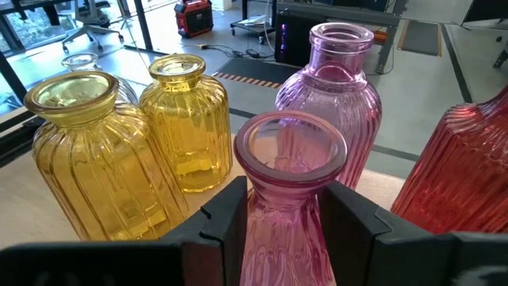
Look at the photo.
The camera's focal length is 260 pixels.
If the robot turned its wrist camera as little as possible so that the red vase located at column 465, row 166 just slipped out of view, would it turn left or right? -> left
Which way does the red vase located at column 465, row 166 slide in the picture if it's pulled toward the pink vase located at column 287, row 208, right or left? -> left
